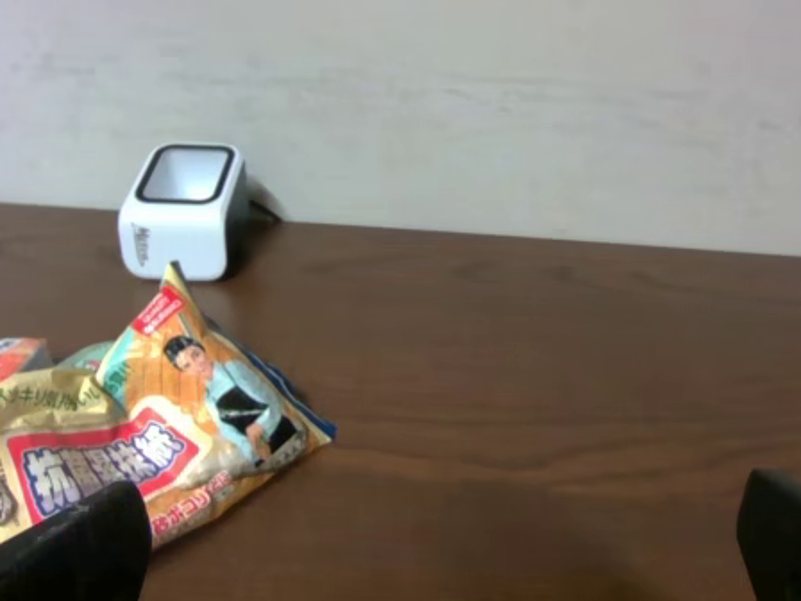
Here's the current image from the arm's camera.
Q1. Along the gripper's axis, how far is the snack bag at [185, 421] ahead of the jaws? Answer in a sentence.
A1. The gripper's remaining advance to be level with the snack bag at [185, 421] is 16.2cm.

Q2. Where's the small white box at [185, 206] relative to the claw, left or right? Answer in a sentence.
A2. To grasp the small white box at [185, 206], the jaws have to slide left.

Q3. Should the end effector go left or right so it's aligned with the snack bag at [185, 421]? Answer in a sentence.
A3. Relative to my fingers, the snack bag at [185, 421] is on my left.

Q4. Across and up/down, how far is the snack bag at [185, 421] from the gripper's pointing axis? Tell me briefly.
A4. It's 12.1cm left and 9.0cm down in the gripper's frame.

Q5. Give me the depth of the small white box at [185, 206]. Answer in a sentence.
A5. From the lens, the small white box at [185, 206] is about 46.7cm away.

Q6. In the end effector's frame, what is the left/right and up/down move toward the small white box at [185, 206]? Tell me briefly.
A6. It's 20.3cm left and 4.0cm down.

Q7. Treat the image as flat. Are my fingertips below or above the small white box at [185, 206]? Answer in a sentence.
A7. The fingertips appear below the small white box at [185, 206] in the image.

